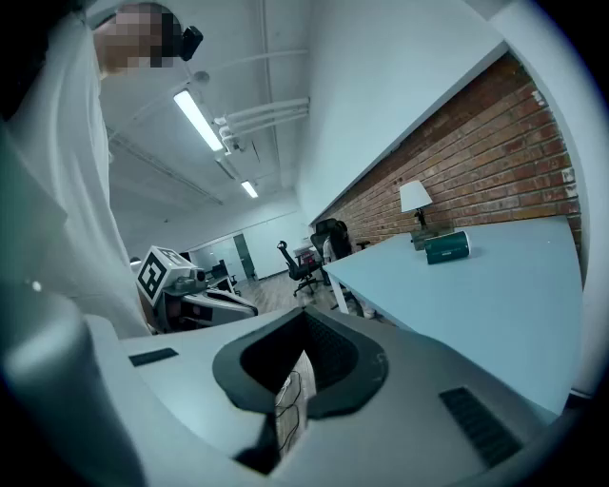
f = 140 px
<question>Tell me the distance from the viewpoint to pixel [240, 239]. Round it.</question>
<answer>511cm</answer>
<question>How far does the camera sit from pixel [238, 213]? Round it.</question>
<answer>507cm</answer>
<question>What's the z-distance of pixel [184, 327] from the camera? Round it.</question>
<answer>15cm</answer>
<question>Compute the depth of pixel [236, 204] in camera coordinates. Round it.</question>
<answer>508cm</answer>
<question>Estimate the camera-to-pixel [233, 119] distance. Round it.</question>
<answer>152cm</answer>
